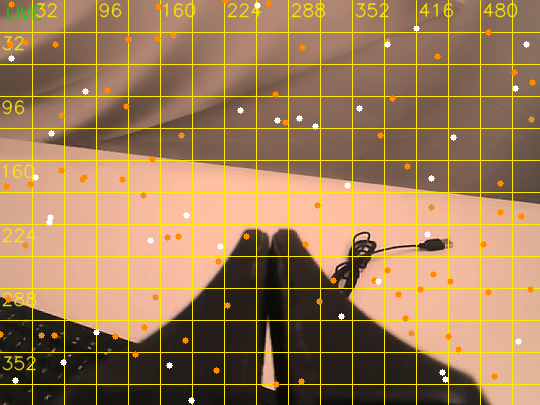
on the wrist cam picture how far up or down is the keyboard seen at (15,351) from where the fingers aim 23.9 cm down
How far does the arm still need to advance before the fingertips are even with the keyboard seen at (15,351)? 24.1 cm
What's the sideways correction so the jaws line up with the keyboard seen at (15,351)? 22.0 cm left
